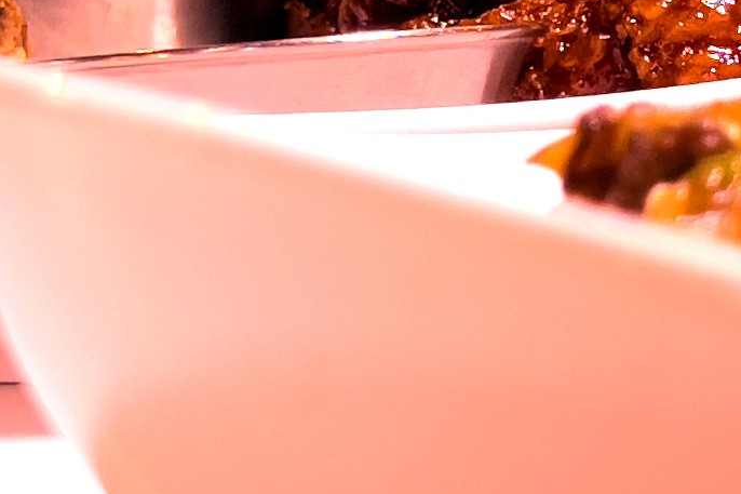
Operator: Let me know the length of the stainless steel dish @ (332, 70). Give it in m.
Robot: 0.069 metres
